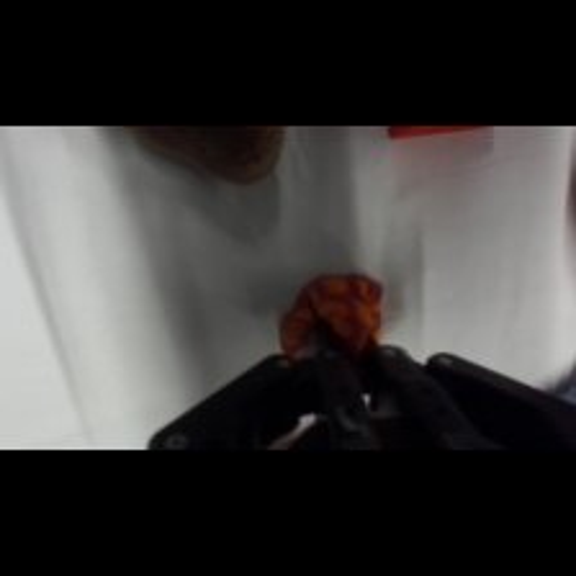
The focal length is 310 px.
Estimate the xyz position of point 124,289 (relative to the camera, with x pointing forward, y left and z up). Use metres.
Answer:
(0.158, 0.083, 0.001)

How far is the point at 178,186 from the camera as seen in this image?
149 millimetres

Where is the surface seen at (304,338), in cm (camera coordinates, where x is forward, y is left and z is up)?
(14.4, -0.7, -2.1)

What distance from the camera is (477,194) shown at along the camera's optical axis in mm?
164

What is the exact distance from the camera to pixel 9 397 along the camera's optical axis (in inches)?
6.50

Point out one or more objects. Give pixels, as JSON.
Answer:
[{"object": "black linkage", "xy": [374, 405]}]

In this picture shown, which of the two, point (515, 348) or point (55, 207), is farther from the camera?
point (515, 348)

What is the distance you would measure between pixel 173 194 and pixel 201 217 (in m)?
0.017

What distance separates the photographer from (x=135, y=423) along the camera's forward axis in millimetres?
176

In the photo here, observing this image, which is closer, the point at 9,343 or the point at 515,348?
the point at 9,343

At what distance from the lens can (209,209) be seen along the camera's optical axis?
6.02 inches

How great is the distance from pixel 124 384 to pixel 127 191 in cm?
10.2

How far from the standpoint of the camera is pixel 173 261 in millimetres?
157

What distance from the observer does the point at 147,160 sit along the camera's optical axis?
0.145 m

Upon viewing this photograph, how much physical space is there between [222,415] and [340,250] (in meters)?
0.106

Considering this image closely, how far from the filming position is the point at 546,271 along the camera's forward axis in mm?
179

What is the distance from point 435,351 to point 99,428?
198 mm
